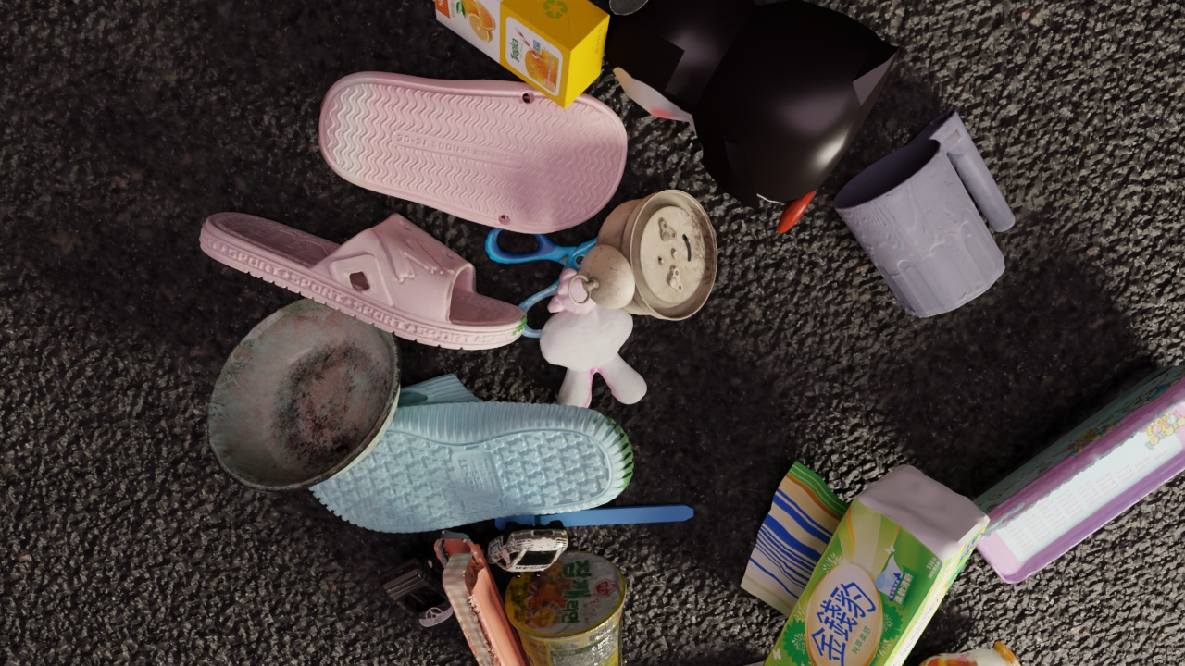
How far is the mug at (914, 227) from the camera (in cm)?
63.1
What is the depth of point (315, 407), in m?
0.610
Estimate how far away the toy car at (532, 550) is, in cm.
67.1
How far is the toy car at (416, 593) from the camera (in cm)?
69.7
